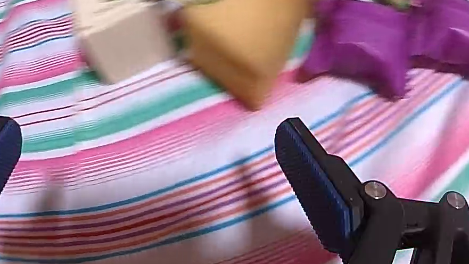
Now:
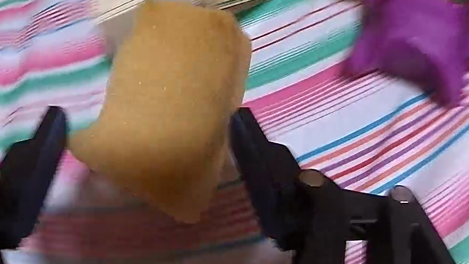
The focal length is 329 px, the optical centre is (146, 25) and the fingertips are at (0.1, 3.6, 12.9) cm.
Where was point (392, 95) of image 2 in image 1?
[342, 93]
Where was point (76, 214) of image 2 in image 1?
[48, 216]
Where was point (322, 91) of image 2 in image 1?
[279, 92]
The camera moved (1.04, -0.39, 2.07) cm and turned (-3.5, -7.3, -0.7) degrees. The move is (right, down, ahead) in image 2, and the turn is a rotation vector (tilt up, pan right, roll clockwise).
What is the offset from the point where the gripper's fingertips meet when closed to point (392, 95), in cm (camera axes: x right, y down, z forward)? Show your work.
Same point in image 1: (342, 93)
Lens distortion: too large to triangulate
Depth by eye ≈ 12.3 cm
Right of the camera ≈ 11.9 cm
Down from the camera ≈ 3.4 cm
From the fingertips = (right, down, depth) − fingertips = (11.9, 3.4, 12.3) − (0.1, 3.6, 12.9) = (11.8, -0.2, -0.6) cm
Between the fingers? no
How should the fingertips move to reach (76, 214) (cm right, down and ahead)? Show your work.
Same point in image 1: (48, 216)
Lens distortion: noticeable, but triangulation still works here
Without the rotation = (48, 216) rotated by (3.5, 7.3, 0.7) degrees = (93, 184)
Disparity in y = 184 − 214 = -30 px
Pixels from centre = 184 − 25 = 159 px
Depth = (focal length × move down − pixels from centre × move ahead) / disparity = (329 × (-0.39) − 159 × 2.07) / (-30) = (-128.31 − 329.13) / (-30) = -457.44 / (-30) = 15.2 cm
Right of the camera ≈ -3.8 cm
Down from the camera ≈ 10.1 cm
From the fingertips = (right, down, depth) − fingertips = (-3.8, 10.1, 15.2) − (0.1, 3.6, 12.9) = (-3.9, 6.5, 2.3) cm
Between the fingers? no
